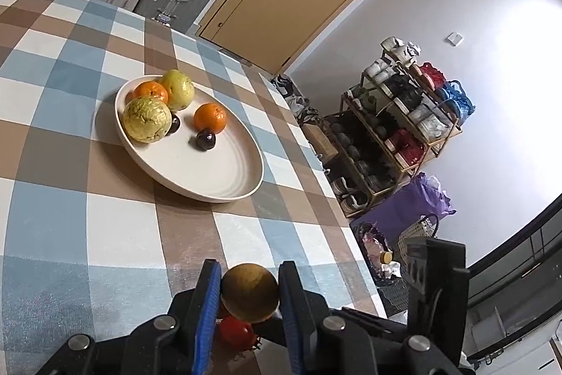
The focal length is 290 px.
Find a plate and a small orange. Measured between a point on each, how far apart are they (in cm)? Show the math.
Plate: pixel (226, 173), depth ≈ 38.9 cm
Small orange: pixel (211, 116), depth ≈ 39.2 cm
Gap in the image plane ≈ 8.4 cm
Depth gap = 39.2 − 38.9 = 0.3 cm
Straight-line distance = √(gap in the image plane² + depth gap²) = √(8.4² + 0.3²) = 8.4 cm
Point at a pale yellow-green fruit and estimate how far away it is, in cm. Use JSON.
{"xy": [146, 116], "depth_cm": 28.5}
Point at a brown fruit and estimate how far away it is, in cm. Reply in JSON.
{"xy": [250, 292], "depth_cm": 11.5}
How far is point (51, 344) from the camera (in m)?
0.145
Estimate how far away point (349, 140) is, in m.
1.943
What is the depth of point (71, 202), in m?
0.222
